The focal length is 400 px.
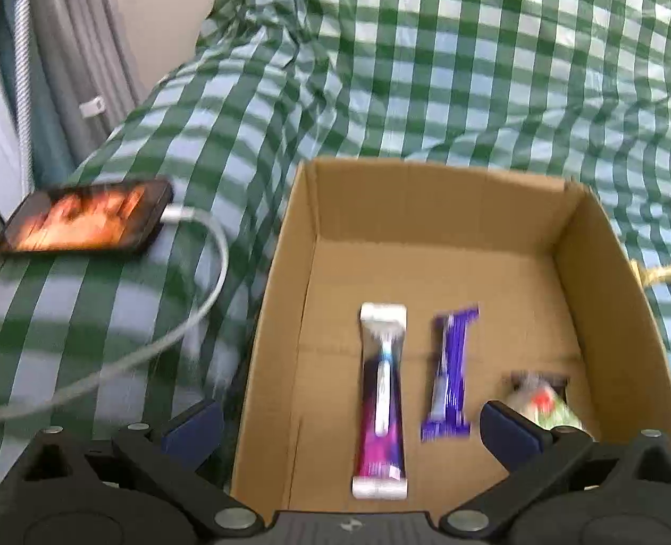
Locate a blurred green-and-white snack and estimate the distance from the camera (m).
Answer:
[546,405], 0.236 m

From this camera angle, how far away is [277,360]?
0.845 ft

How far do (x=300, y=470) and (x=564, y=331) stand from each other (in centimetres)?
26.5

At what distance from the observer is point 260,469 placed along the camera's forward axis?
0.20m

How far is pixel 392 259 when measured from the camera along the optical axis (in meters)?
0.39

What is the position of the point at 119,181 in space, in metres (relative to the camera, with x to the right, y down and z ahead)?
(-0.170, -0.075, 0.273)

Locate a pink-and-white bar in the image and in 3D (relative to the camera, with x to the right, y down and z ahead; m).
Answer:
[382, 405], at (0.034, 0.098, 0.279)

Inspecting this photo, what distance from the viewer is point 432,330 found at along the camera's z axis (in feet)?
1.10

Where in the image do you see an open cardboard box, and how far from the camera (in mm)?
(281, 272), 274 mm

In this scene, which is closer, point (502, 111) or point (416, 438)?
point (416, 438)

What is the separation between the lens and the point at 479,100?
0.52 meters

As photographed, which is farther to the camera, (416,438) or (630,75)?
(630,75)

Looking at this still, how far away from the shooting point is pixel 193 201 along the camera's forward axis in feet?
0.99

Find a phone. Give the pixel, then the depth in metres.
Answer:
(84, 219), 0.246 metres

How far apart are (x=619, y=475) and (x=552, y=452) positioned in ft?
0.06

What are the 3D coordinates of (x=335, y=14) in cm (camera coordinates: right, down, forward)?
(-0.4, -37.8, 48.7)

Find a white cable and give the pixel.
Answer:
[153, 346]

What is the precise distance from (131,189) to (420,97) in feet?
1.44

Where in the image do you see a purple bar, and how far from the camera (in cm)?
[449, 373], 28.6 cm

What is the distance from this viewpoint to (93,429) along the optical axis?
18.0cm

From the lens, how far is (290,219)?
29.6 cm

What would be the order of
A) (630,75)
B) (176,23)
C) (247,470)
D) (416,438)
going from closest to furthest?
(247,470)
(416,438)
(630,75)
(176,23)

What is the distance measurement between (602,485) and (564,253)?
356 mm
